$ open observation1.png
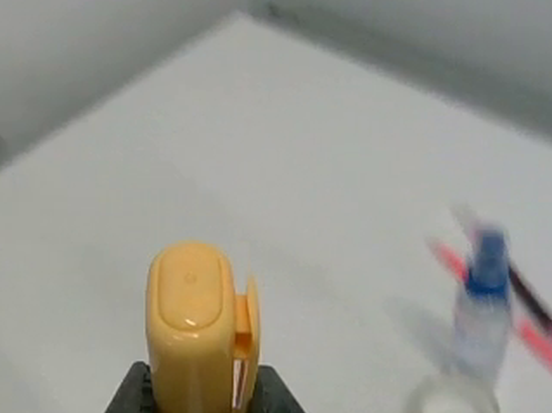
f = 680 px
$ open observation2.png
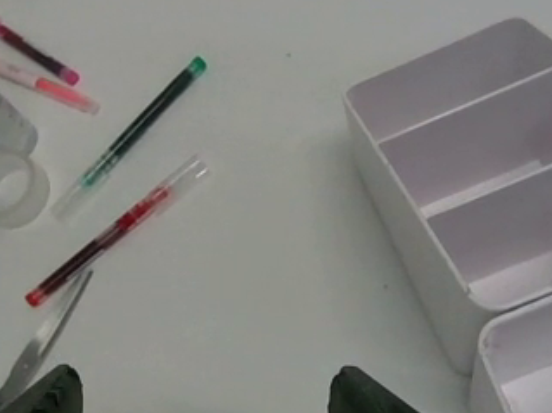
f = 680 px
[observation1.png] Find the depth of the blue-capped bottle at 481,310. Approx. 376 mm
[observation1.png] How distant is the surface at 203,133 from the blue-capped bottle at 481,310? Approx. 367 mm
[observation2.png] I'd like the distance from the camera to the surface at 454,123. Approx. 314 mm
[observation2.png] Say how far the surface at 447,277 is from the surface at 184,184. Approx. 213 mm
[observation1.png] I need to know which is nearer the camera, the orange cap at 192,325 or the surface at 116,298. The orange cap at 192,325
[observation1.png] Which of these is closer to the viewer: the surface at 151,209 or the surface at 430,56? The surface at 151,209
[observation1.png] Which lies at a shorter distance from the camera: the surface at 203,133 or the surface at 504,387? The surface at 504,387
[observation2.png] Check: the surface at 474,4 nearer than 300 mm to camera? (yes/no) No
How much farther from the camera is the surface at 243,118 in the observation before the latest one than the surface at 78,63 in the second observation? 188 mm
